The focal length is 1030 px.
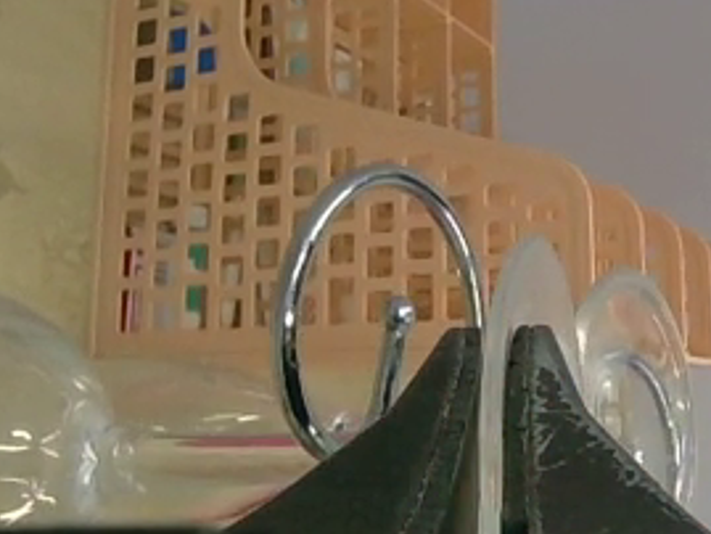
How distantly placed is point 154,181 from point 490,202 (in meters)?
0.19

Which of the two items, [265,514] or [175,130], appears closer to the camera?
[265,514]

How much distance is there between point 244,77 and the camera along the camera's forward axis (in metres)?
0.54

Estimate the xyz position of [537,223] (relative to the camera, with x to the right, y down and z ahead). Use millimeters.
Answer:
(79, -19, 441)

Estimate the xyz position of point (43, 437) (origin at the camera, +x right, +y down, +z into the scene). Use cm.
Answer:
(-14.2, 7.8, 52.5)

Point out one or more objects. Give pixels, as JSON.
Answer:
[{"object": "chrome ring", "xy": [381, 310]}]

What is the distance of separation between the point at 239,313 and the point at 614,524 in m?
0.46

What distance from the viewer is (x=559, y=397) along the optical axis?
0.362 feet

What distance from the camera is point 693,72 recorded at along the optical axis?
0.89m

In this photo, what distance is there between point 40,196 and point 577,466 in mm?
485

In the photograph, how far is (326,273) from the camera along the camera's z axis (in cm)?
50.9

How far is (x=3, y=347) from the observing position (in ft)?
1.71

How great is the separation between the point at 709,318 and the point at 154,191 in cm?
34.1

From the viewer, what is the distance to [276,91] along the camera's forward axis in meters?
0.52

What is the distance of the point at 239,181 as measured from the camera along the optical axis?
0.54m

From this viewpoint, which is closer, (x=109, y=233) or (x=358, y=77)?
(x=109, y=233)

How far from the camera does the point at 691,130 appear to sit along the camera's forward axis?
0.89 m

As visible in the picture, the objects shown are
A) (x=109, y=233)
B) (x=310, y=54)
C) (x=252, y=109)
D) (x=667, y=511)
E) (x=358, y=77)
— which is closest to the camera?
(x=667, y=511)
